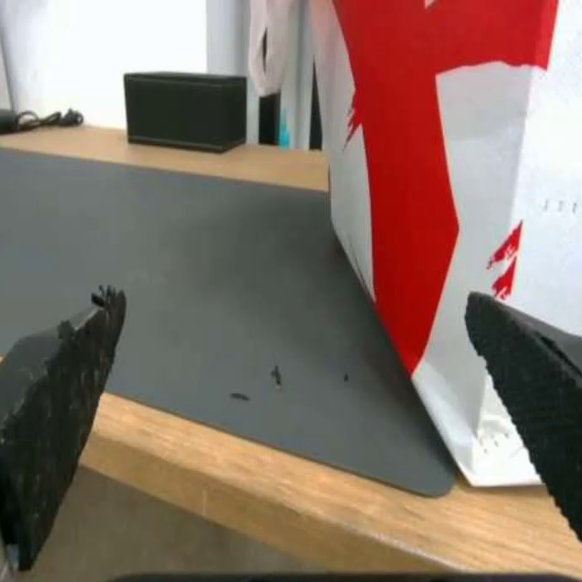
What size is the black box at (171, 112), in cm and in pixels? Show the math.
Real size ≈ 22.5 cm
Edge pixels: (127, 112), (246, 112)
Apparent size = 246 − 127 = 119 px
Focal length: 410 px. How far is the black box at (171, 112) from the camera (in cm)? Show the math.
Distance = focal length × real size ÷ apparent size = 410 × 22.5 ÷ 119 = 77.5 cm
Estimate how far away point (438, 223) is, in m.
0.185
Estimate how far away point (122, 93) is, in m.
0.907
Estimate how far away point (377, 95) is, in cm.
21.2
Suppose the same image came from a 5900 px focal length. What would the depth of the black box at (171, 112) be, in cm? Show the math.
Distance = focal length × real size ÷ apparent size = 5900 × 22.5 ÷ 119 = 1115.5 cm
